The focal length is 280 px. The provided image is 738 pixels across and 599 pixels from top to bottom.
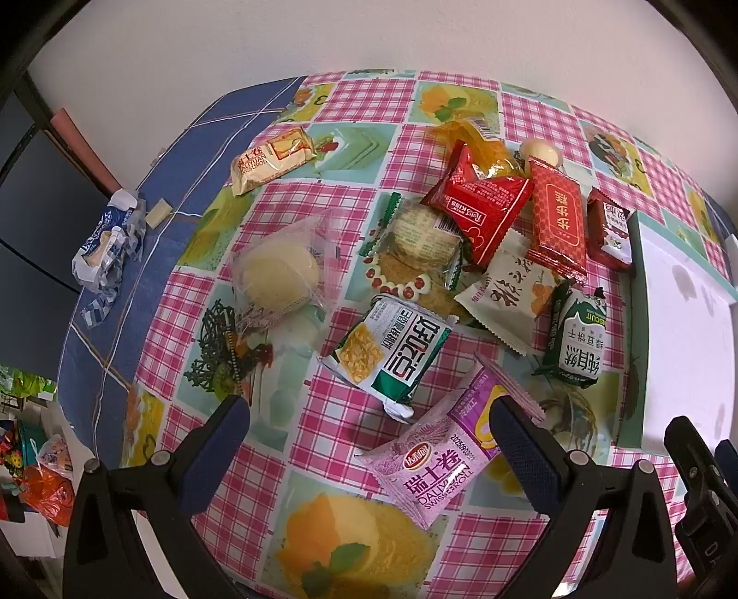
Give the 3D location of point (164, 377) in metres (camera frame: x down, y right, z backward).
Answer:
(0.062, -0.206, -0.231)

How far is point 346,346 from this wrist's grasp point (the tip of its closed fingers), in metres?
0.07

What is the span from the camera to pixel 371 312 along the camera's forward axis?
0.19 m

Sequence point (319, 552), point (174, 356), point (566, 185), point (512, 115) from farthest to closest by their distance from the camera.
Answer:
point (512, 115) → point (174, 356) → point (566, 185) → point (319, 552)

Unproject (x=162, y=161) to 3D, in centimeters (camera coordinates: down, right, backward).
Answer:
(-30.3, -39.9, -38.1)

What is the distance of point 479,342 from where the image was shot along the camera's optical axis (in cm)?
20.4

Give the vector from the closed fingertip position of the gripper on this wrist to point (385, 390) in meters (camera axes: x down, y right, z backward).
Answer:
(0.012, 0.012, -0.045)

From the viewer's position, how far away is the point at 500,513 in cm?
15.6

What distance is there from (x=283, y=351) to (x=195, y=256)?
0.544 ft

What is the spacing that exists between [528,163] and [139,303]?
461 millimetres

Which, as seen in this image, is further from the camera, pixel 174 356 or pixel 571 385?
pixel 174 356

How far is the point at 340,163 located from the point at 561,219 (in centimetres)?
23.1

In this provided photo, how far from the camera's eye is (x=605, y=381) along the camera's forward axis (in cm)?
17.5

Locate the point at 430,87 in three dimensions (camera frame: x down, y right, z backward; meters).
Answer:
(-0.322, 0.088, -0.295)

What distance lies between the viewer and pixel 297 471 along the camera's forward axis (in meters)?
0.19

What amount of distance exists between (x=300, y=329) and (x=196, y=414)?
13.1 centimetres

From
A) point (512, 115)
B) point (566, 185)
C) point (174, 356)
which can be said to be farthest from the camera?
point (512, 115)

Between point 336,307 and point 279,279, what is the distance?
5.1 cm

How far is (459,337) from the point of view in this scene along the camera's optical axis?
20.7 centimetres

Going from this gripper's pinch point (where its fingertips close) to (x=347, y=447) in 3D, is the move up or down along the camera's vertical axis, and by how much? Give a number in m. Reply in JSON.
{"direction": "down", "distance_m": 0.061}

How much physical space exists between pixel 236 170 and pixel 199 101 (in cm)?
44.4

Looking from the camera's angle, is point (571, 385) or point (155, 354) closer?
point (571, 385)

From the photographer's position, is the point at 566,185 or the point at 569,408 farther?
the point at 566,185

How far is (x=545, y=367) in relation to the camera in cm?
18.0

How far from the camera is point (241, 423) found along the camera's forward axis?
92 mm

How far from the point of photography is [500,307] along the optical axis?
189 millimetres

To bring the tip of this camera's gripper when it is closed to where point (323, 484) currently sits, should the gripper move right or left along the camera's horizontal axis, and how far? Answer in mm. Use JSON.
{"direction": "left", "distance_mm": 33}
